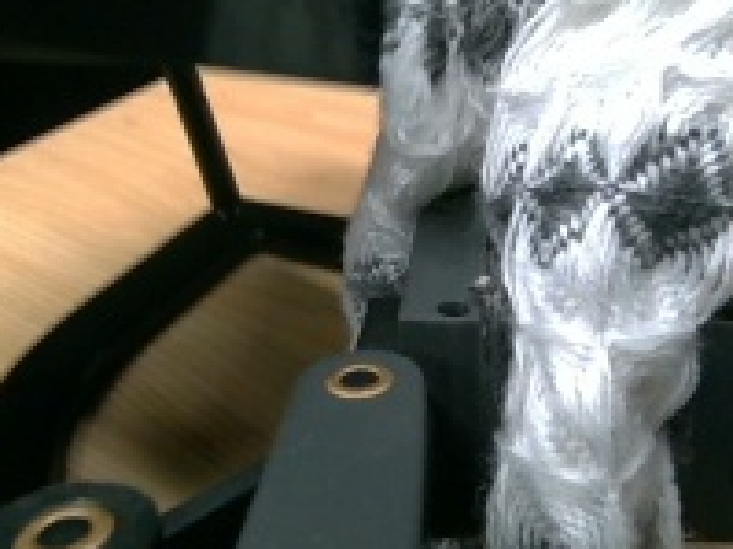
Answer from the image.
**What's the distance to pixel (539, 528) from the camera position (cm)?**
7.1 cm.

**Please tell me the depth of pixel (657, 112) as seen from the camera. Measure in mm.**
69 mm.

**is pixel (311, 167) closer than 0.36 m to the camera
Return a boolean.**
False

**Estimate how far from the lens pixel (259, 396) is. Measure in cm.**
33.4 cm.

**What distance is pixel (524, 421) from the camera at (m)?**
0.072 m.

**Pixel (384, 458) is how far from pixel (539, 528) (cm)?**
1.7 cm.

